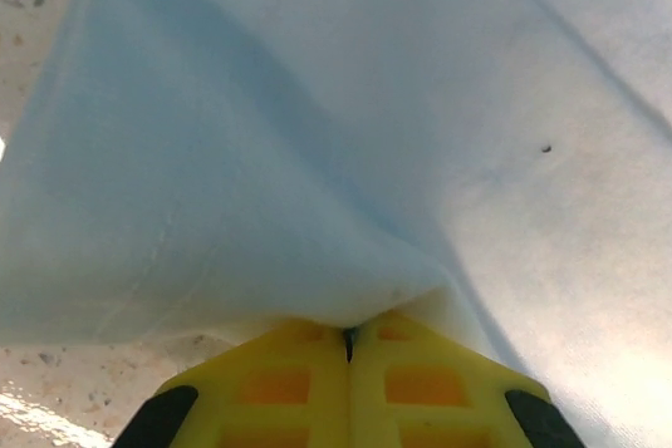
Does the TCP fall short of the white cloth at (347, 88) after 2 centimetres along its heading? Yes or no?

no

